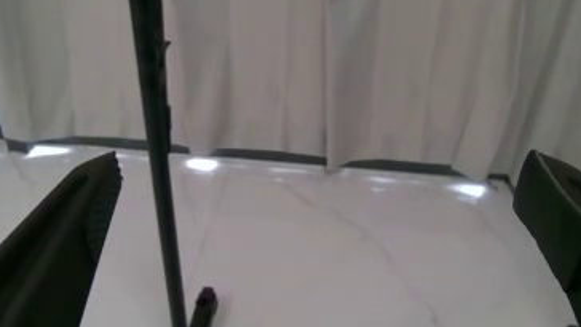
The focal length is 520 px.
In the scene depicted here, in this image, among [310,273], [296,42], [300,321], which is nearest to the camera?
[300,321]

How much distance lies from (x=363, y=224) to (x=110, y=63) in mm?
843

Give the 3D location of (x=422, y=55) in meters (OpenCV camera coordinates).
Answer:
(0.362, -0.296, 1.436)

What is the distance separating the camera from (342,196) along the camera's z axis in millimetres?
1430

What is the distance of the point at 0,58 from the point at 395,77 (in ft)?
3.575

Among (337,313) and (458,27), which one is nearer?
(337,313)

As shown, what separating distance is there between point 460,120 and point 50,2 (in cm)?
118.6

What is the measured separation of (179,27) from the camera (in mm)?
1408

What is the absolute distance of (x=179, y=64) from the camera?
1421 millimetres

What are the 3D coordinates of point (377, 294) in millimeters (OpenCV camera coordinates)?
(189, 283, 1111)

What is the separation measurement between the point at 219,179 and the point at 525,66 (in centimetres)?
87.4

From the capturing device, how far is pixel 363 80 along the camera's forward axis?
146.9 centimetres

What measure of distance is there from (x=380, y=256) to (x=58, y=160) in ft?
3.163

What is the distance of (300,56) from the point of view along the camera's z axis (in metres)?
1.455

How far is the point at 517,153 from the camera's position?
1442mm

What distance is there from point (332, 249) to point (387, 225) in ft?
0.590

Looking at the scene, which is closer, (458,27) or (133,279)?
(133,279)

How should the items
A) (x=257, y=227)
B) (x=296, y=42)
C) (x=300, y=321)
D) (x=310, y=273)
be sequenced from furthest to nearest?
(x=296, y=42) > (x=257, y=227) > (x=310, y=273) > (x=300, y=321)

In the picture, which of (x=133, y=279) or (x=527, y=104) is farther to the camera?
(x=527, y=104)

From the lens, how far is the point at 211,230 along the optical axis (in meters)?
1.274

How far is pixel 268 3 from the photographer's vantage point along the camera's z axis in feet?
4.576

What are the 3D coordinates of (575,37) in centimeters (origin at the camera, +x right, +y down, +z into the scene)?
(69.0, -30.4, 127.2)

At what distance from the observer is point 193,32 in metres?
1.423
